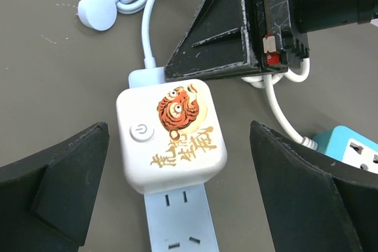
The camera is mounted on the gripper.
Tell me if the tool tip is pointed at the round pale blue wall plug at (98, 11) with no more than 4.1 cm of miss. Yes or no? No.
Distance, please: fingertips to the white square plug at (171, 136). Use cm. 1.2
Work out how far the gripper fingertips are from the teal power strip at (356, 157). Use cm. 15.3
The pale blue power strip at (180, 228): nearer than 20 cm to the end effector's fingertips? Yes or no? Yes.
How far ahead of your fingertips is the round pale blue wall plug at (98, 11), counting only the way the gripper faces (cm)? 14.2
